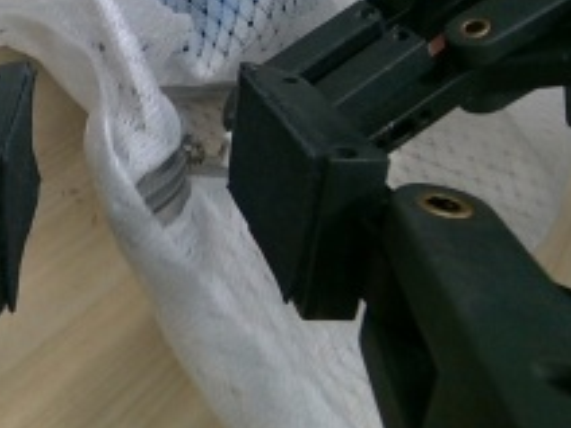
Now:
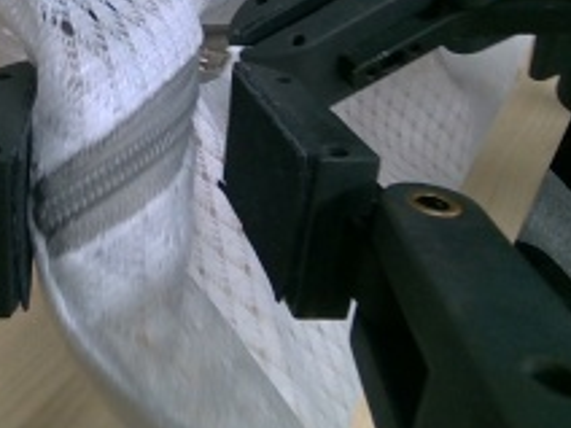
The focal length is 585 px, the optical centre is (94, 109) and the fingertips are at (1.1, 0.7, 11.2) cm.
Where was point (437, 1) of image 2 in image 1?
[441, 62]
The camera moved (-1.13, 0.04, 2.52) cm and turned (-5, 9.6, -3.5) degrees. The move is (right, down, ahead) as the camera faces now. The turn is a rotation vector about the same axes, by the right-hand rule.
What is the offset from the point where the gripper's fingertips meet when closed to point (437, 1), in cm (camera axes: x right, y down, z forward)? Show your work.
Same point in image 1: (441, 62)
Lens distortion: small
With the camera's turn undone = (441, 62) rotated by (5, -9.6, 3.5) degrees = (325, 33)
Disparity in x = 325 - 437 = -112 px
Pixels from centre = 325 - 94 = 231 px
Depth = (focal length · move right - pixels from centre · move ahead) / disparity = (585 · (-1.13) - 231 · 2.52) / (-112) = (-661.05 - 582.12) / (-112) = -1243.17 / (-112) = 11.1 cm
Right of the camera = (x - centre x) · depth / focal length = (437 - 94) · 11.1 / 585 = 6.5 cm
Down from the camera = (y - centre y) · depth / focal length = (1 - 109) · 11.1 / 585 = -2.0 cm
From the fingertips = (right, down, depth) - fingertips = (6.5, -2.0, 11.1) - (1.1, 0.7, 11.2) = (5.4, -2.7, -0.1) cm
Between the fingers? no
